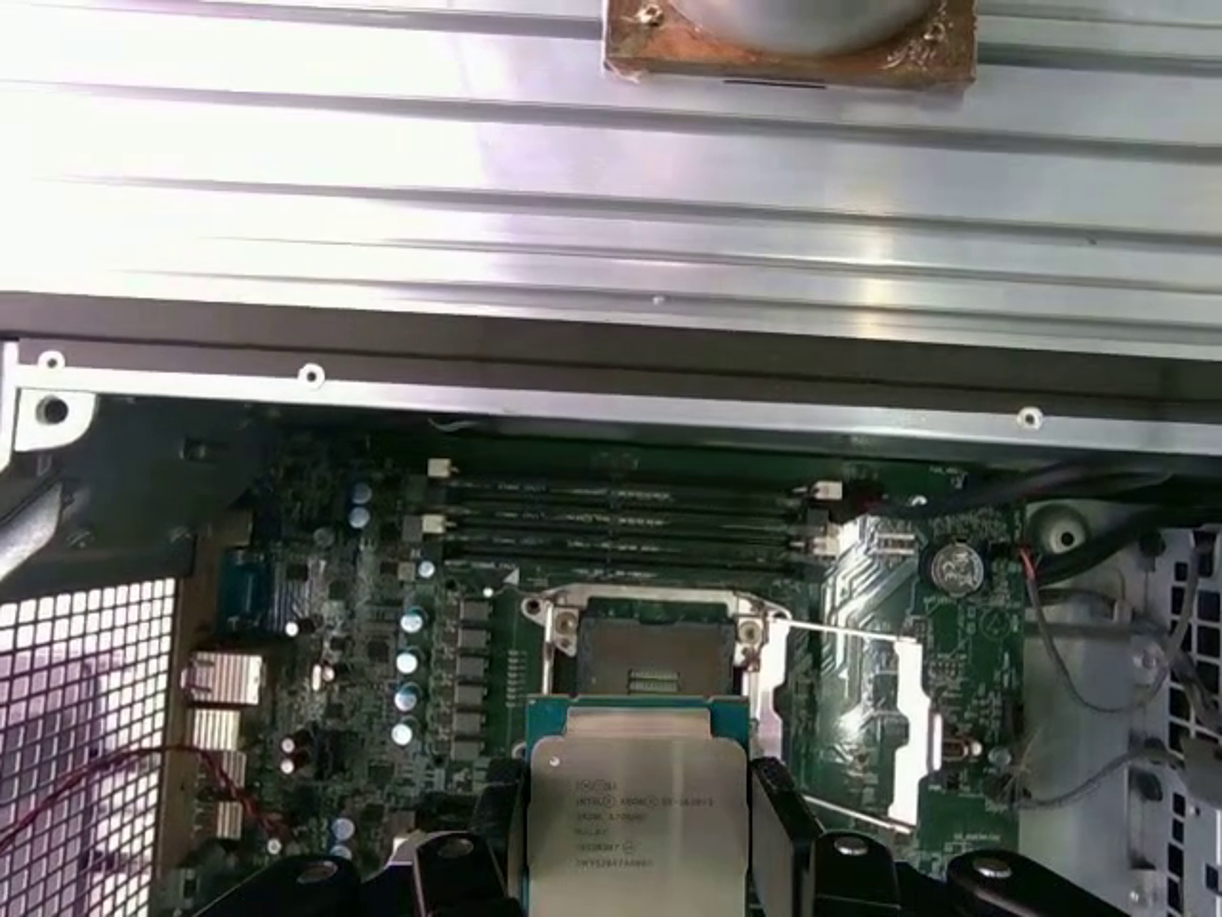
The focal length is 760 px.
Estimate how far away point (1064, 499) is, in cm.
31.2
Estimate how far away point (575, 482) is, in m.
0.289
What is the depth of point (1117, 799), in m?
0.304
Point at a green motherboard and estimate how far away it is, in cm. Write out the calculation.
Position in the image: (396, 562)
Opposite edges: (264, 664), (1020, 652)
Span in the image = sqrt((1020 - 264)**2 + (664 - 652)**2) = 756 px
True span ~ 28.5 cm
Distance from the camera = focal length * true span / span in the image = 760 * 28.5 / 756 = 28.7 cm
